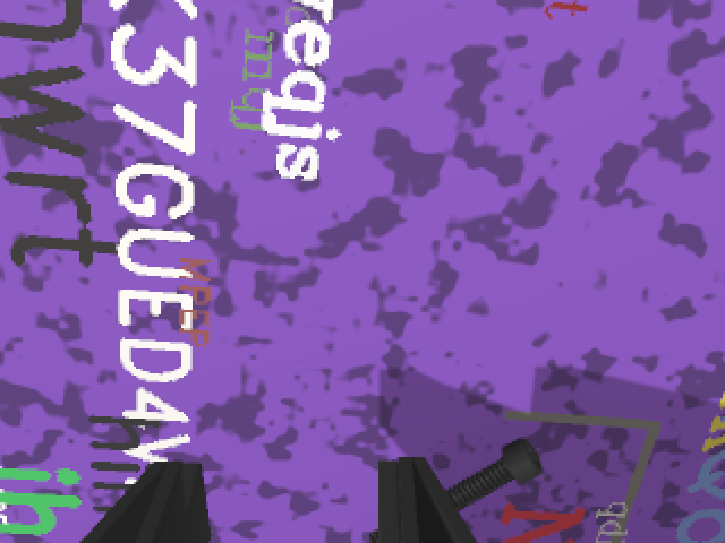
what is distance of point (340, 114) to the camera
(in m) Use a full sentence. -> Looking through the camera, point (340, 114) is about 0.121m away.
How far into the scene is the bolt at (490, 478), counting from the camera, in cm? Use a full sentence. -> The range from the camera to the bolt at (490, 478) is 15.0cm.
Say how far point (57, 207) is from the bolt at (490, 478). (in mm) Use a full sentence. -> Point (57, 207) and the bolt at (490, 478) are 92mm apart.
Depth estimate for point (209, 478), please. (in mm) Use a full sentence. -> From the lens, point (209, 478) is about 156mm away.
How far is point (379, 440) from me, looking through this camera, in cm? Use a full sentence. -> From the lens, point (379, 440) is about 15.2cm away.
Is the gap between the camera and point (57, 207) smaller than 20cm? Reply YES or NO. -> YES.
